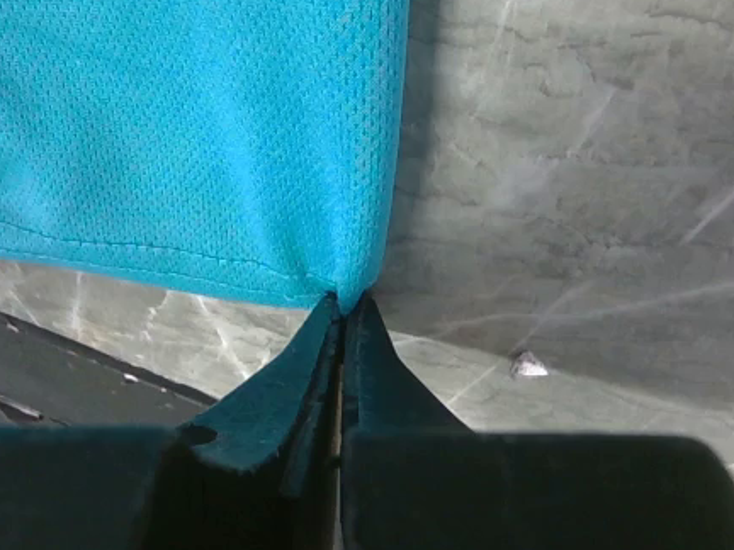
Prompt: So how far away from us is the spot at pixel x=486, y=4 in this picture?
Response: Approximately 8.8 cm.

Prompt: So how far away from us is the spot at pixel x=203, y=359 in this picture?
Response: Approximately 20.5 cm.

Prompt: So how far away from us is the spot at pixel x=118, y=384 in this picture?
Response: Approximately 24.5 cm.

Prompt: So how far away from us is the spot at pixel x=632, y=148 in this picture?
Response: Approximately 9.6 cm.

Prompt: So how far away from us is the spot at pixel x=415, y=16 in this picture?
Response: Approximately 9.4 cm.

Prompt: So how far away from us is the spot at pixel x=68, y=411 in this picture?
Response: Approximately 28.2 cm.

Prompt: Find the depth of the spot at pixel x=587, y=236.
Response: That's 11.1 cm.

